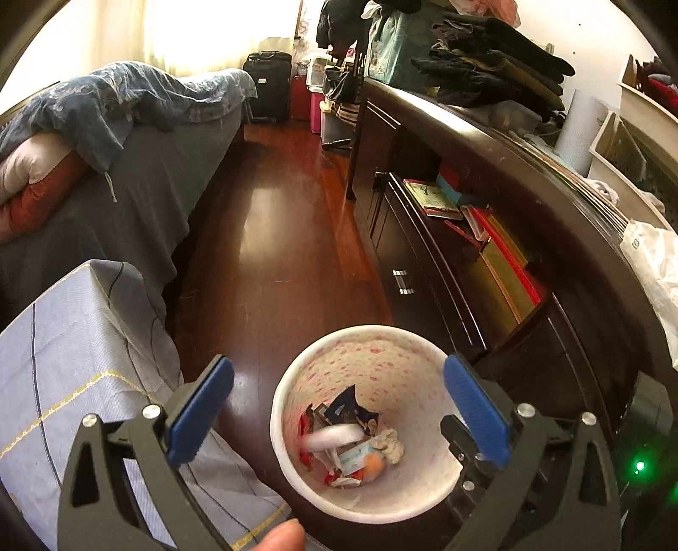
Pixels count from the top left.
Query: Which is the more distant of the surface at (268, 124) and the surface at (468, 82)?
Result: The surface at (268, 124).
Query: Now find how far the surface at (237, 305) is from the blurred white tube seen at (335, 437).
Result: 57.0 centimeters.
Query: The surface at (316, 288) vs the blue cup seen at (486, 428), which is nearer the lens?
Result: There isn't a blue cup in this view.
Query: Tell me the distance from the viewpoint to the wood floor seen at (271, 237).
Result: 102.9 centimeters.
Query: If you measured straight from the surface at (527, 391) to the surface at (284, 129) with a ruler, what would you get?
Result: 239.5 centimeters.
